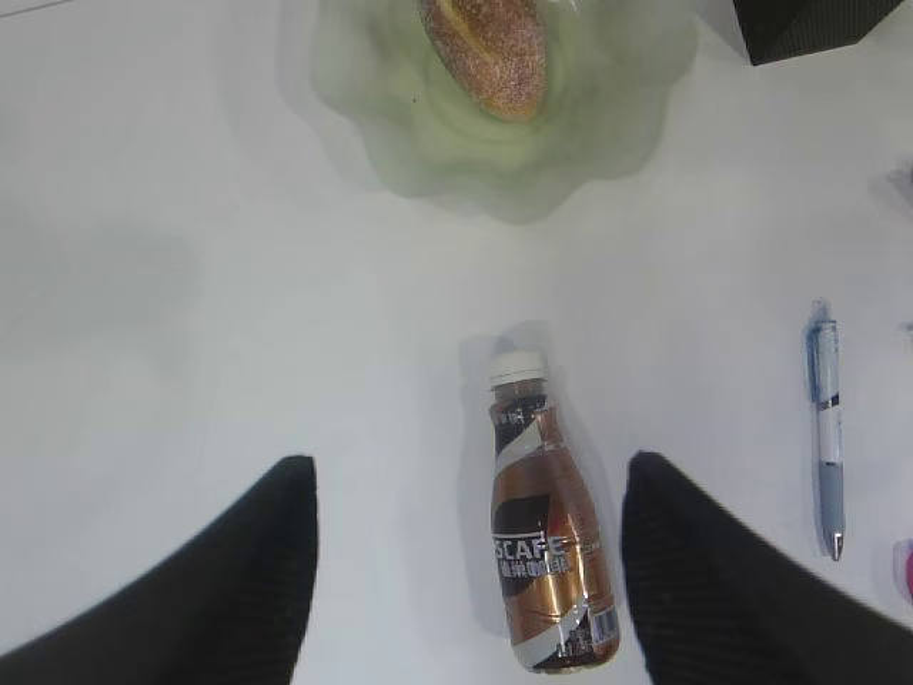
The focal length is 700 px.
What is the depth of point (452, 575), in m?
0.41
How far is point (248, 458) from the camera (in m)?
0.42
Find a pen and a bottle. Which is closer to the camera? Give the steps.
Pen: pixel (825, 348), depth ~ 41.8 cm
Bottle: pixel (549, 555), depth ~ 35.7 cm
Comparison: 35.7 < 41.8
Answer: bottle
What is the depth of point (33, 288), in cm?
43.5
